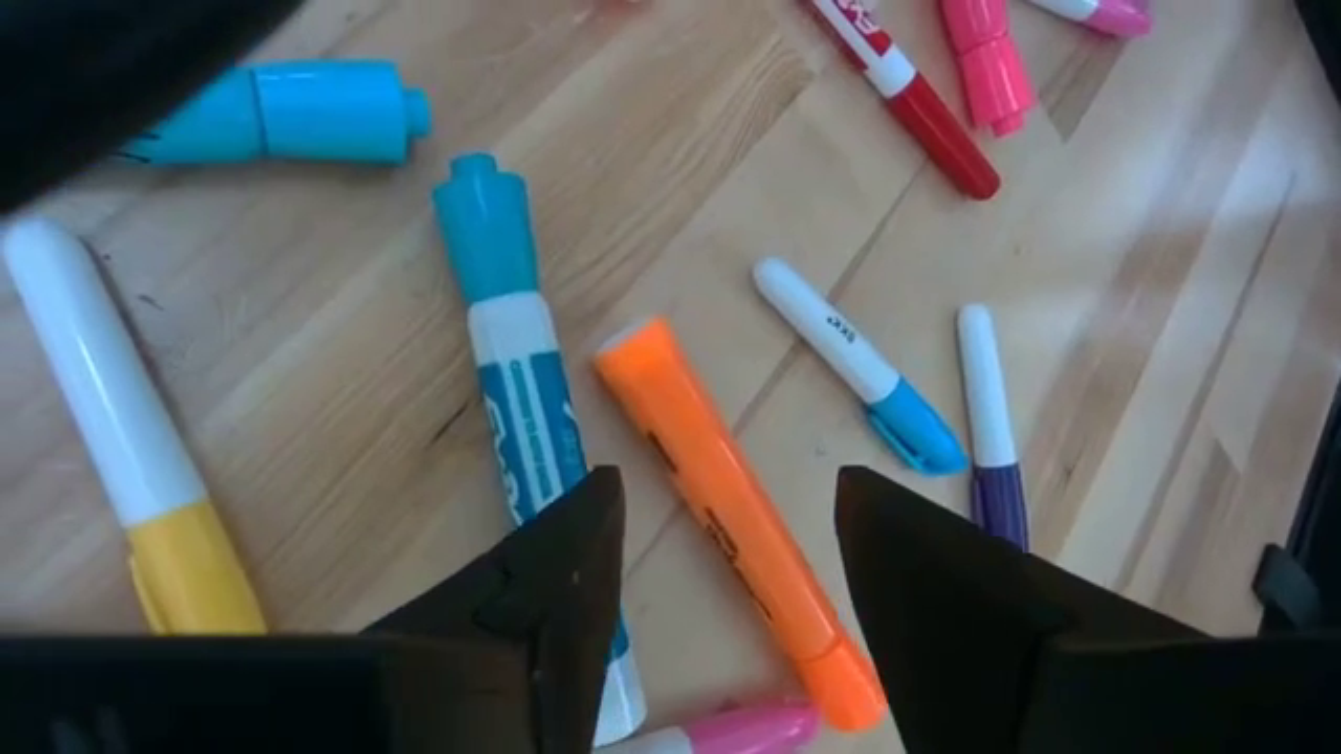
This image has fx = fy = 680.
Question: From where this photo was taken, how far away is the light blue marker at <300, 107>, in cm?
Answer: It's about 11.8 cm away.

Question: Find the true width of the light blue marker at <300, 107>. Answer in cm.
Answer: About 1.6 cm, judging by the image.

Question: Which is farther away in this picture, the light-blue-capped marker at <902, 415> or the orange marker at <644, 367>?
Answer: That's the light-blue-capped marker.

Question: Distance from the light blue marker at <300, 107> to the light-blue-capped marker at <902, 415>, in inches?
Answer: Close to 6.3 in.

